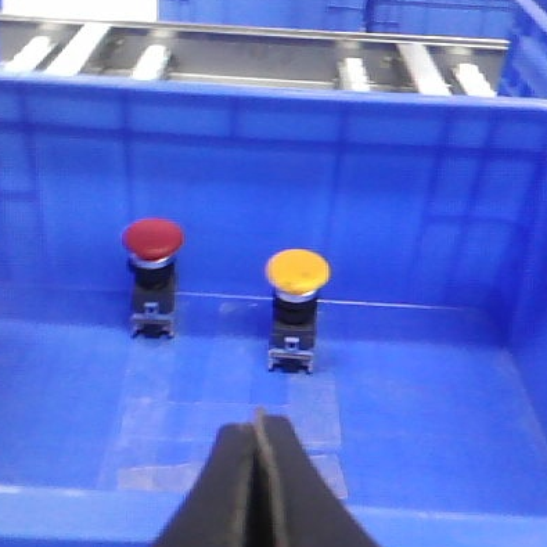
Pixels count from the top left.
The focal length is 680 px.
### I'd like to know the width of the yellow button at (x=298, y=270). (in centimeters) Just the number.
3.7

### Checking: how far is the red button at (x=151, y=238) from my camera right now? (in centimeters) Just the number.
40.9

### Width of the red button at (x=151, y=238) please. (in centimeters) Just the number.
3.7

